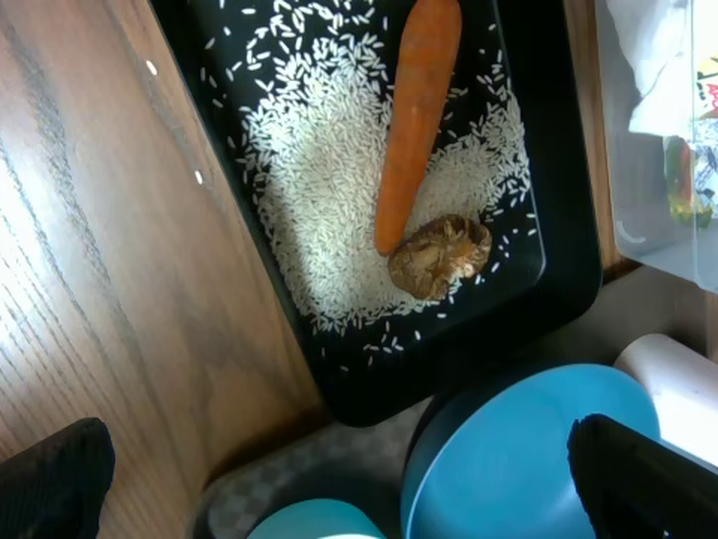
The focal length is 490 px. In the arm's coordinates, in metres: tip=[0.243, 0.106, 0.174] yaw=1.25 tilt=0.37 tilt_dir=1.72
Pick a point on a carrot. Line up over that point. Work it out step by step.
Carrot: pixel (434, 23)
Spot straight below the gripper: (230, 239)
Gap right in the image ≈ 0.098 m
Gap up in the image ≈ 0.107 m
Image right, in the arm's axes = (cos(yaw), sin(yaw)) = (cos(1.25), sin(1.25)) = (0.315, 0.949)
Image up, in the arm's axes = (-sin(yaw), cos(yaw)) = (-0.949, 0.315)
Move = gap right × image right + gap up × image up = 0.098 × (0.315, 0.949) + 0.107 × (-0.949, 0.315) = (-0.071, 0.127) m
New position = tip + move = (0.243, 0.106) + (-0.071, 0.127) = (0.172, 0.233) m
Length of the move = √((-0.071)² + 0.127²) = 0.145 m
Lined up already (within 0.02 m)? 0.145 ≥ 0.02, so no
